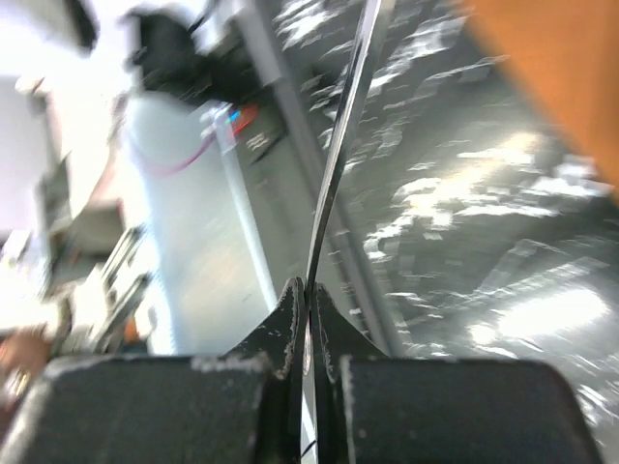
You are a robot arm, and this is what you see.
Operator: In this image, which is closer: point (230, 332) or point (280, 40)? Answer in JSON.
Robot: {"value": "point (280, 40)"}
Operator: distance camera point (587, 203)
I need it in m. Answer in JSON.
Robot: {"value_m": 0.232}
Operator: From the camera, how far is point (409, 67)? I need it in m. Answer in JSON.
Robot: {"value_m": 0.322}
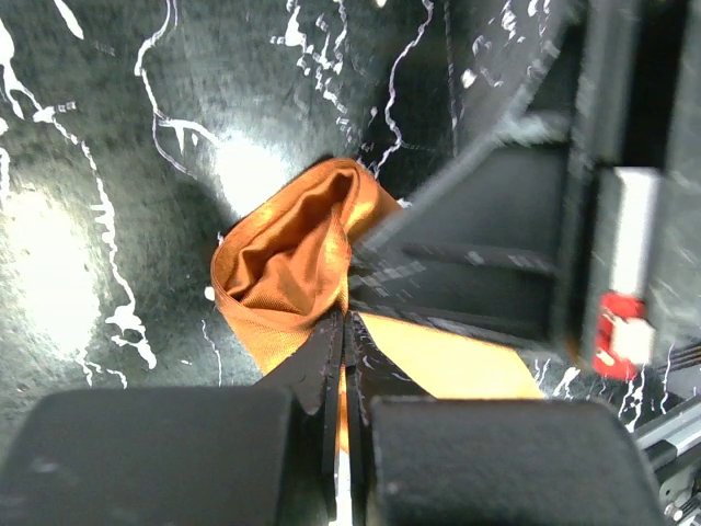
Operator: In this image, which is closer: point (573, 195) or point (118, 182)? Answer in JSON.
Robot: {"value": "point (573, 195)"}
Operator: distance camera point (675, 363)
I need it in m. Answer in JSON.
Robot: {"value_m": 0.309}
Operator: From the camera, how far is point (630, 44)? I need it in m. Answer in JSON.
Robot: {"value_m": 0.098}
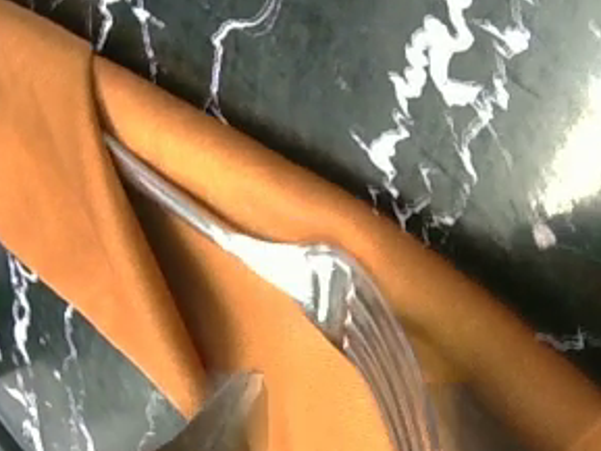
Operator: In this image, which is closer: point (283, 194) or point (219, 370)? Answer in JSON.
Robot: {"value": "point (283, 194)"}
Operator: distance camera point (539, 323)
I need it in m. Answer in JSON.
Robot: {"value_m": 0.143}
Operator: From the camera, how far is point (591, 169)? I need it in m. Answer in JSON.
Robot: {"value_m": 0.126}
